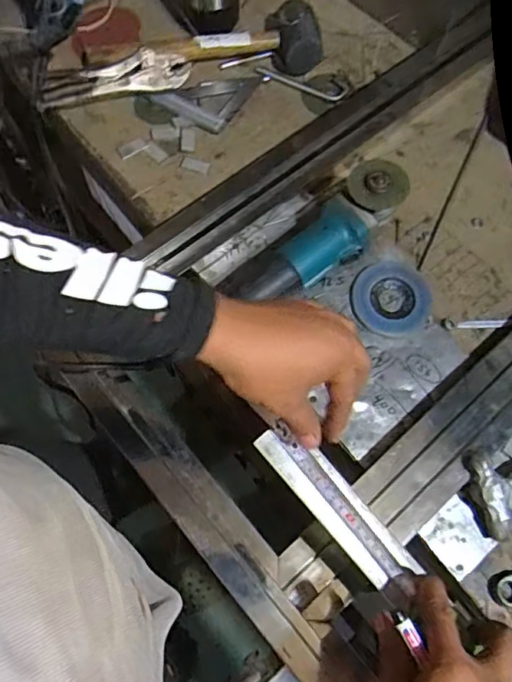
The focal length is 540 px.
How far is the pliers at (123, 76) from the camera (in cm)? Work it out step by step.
Opposite edges: (38, 92), (191, 65)
Actual size across the view ≈ 22.1 cm
Size in pixels = √((191 - 38)² + (92 - 65)²) = 155 px
Distance = focal length · actual size / size in pixels = 540 · 22.1 / 155 = 77.0 cm
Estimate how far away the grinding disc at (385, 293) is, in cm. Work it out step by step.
Opposite edges: (349, 299), (432, 299)
Actual size across the view ≈ 10.2 cm
Size in pixels = 432 - 349 = 83 px
Distance = focal length · actual size / size in pixels = 540 · 10.2 / 83 = 66.4 cm
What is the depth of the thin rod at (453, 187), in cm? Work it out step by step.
Opposite edges: (485, 119), (418, 269)
Actual size across the view ≈ 22.6 cm
Size in pixels = √((485 - 418)² + (269 - 119)²) = 164 px
Distance = focal length · actual size / size in pixels = 540 · 22.6 / 164 = 74.4 cm
